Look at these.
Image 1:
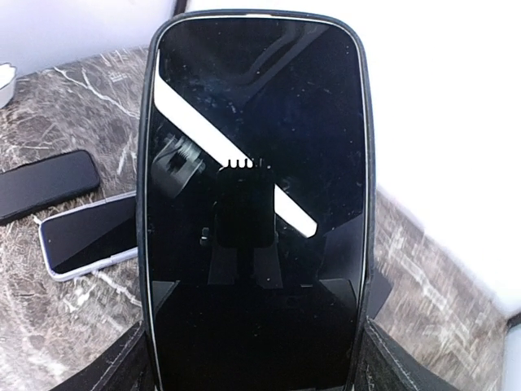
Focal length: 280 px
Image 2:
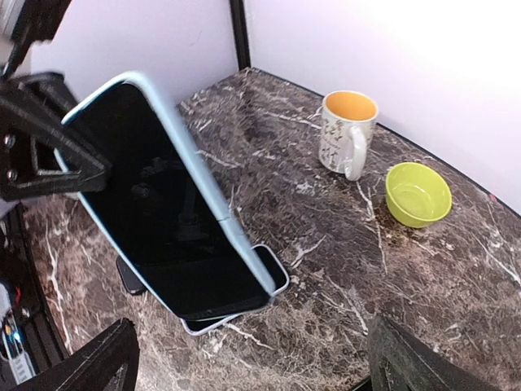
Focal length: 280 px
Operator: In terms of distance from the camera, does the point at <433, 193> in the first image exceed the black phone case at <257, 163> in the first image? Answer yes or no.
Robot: yes
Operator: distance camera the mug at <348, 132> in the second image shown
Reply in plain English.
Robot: The z-distance from the camera to the mug at <348, 132> in the second image shown is 38.4 centimetres.
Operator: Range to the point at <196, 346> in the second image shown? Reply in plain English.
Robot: The point at <196, 346> in the second image shown has a depth from the camera of 31.6 centimetres.
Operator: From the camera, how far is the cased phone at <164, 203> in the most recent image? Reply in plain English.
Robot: The cased phone at <164, 203> in the most recent image has a depth from the camera of 13.2 centimetres.
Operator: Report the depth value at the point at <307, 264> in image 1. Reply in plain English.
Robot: Along the camera's viewing axis, the point at <307, 264> in image 1 is 8.4 centimetres out.
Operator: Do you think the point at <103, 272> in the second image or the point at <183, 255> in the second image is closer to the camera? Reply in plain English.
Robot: In the depth comparison of the point at <103, 272> in the second image and the point at <183, 255> in the second image, the closer one is the point at <183, 255> in the second image.
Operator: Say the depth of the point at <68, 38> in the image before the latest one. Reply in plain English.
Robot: The scene depth at the point at <68, 38> in the image before the latest one is 47.0 centimetres.
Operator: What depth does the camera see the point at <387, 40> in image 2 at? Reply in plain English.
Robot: From the lens, the point at <387, 40> in image 2 is about 43.8 centimetres away.
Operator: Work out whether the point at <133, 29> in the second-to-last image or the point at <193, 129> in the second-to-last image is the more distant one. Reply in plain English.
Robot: Comparing how far the point at <133, 29> in the second-to-last image and the point at <193, 129> in the second-to-last image are from the camera, the farther is the point at <133, 29> in the second-to-last image.
